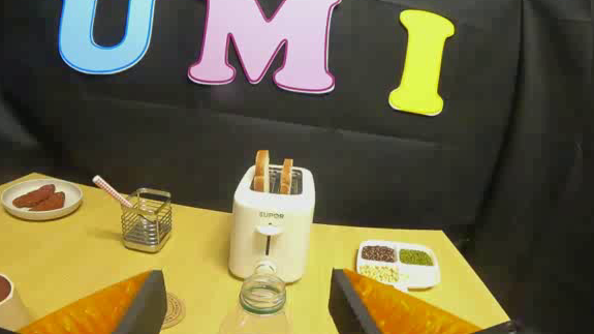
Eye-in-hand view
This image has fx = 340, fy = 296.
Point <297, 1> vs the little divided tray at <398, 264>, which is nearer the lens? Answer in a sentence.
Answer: Looking at point <297, 1> and the little divided tray at <398, 264>, what sits nearer the lens is the little divided tray at <398, 264>.
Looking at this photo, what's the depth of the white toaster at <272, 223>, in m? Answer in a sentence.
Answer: The camera is separated from the white toaster at <272, 223> by 0.489 m.
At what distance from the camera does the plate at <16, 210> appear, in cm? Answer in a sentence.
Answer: From the viewpoint of this photo, the plate at <16, 210> is 53.1 cm away.
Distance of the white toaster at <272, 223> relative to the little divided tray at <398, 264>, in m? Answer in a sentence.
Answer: The 3D distance between the little divided tray at <398, 264> and the white toaster at <272, 223> comes to 0.259 m.
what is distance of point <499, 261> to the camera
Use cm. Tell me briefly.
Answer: Point <499, 261> sits 82.9 cm from the camera.
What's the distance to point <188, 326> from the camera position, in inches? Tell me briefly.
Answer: Along the camera's viewing axis, point <188, 326> is 15.4 in out.
